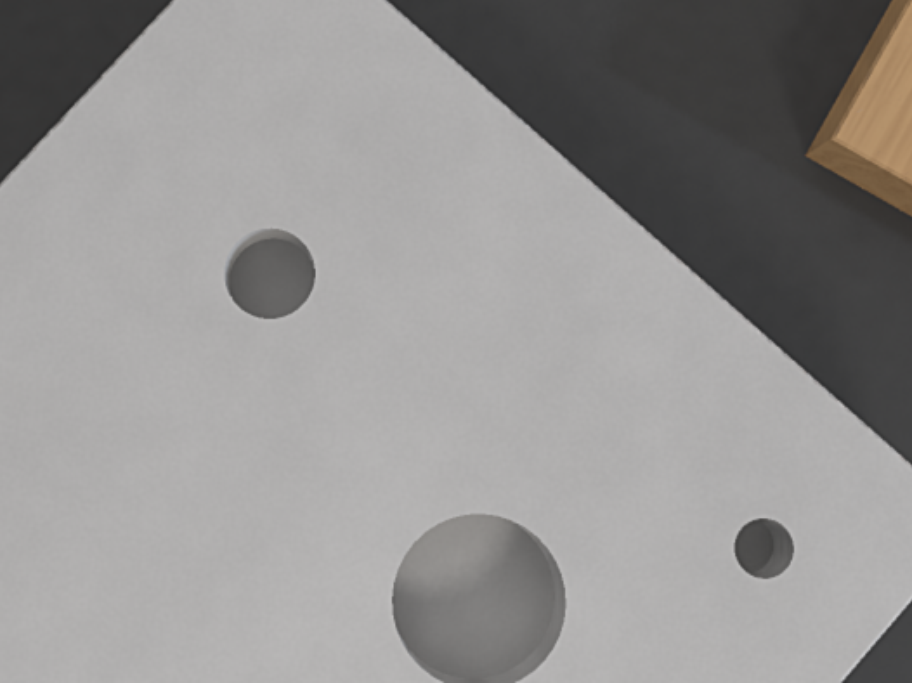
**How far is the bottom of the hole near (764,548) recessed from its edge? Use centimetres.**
1.2

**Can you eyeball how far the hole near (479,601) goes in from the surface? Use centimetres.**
1.4

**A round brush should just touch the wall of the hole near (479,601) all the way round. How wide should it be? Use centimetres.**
2.5

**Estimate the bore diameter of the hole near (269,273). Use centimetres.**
1.3

